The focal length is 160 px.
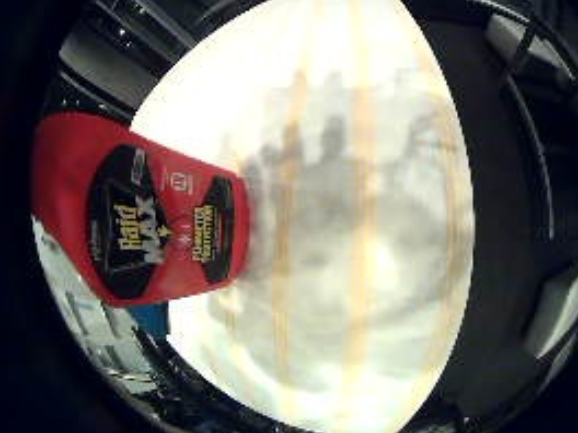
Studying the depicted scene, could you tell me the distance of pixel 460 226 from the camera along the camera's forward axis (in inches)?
2.94

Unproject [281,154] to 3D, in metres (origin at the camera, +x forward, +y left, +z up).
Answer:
(0.145, 0.009, 0.056)

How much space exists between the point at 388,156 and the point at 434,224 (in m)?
0.06

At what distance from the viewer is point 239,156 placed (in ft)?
0.56

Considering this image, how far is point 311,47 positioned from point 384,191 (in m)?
0.21

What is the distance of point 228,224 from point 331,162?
0.10 metres

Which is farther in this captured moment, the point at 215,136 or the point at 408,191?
the point at 215,136

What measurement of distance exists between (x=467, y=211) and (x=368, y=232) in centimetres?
7.6

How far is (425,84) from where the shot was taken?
80mm

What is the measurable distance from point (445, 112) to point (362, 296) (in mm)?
162

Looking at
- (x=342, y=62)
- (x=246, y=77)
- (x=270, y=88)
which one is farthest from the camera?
(x=246, y=77)

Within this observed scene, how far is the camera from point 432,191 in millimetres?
85

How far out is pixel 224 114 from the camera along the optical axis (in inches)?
7.66

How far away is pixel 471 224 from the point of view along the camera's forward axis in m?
0.07

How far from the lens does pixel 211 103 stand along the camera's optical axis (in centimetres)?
21.7

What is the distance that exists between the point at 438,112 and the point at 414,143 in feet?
0.13

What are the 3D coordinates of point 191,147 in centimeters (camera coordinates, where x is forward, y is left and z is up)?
(22.2, 15.2, 9.4)

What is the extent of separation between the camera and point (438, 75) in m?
0.07

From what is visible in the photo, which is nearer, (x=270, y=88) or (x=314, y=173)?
(x=314, y=173)

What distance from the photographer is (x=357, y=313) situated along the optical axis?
4.27 inches

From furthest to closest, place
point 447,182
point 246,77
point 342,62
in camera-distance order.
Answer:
1. point 246,77
2. point 342,62
3. point 447,182

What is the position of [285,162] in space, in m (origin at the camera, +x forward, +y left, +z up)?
(0.143, 0.004, 0.047)

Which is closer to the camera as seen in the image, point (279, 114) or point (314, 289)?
point (314, 289)
